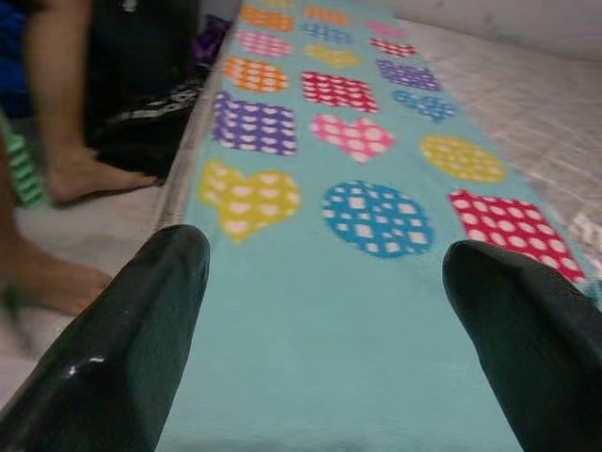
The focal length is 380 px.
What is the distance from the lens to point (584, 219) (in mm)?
539

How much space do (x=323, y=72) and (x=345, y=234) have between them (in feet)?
1.501

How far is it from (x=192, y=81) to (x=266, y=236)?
70.7 centimetres

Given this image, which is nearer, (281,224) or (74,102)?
(281,224)

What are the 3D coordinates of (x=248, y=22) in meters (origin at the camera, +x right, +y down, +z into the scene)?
(-0.126, -0.455, 0.854)

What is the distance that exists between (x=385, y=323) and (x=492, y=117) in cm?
62.1

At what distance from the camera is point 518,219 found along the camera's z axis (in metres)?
0.494

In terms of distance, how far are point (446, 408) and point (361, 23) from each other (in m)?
1.069

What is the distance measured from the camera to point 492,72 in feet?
3.344

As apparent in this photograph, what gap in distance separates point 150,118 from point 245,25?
31.7cm

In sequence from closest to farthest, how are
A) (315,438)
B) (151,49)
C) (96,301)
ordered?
(96,301)
(315,438)
(151,49)

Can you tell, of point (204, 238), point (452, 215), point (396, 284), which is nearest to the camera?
point (204, 238)

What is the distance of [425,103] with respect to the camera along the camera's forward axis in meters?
0.738

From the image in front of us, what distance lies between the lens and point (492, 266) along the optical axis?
81mm

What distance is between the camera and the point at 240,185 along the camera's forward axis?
1.389 feet

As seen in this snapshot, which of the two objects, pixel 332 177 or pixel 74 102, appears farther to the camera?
pixel 74 102

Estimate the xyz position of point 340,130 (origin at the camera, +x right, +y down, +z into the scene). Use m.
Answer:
(0.054, -0.143, 0.577)

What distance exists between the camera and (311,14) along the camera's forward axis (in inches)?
40.26

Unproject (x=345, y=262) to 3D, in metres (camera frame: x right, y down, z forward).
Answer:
(0.039, 0.035, 0.368)

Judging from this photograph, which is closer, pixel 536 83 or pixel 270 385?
pixel 270 385

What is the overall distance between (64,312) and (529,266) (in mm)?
847

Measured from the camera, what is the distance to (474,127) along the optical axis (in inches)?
27.42

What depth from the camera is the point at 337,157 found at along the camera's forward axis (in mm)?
513
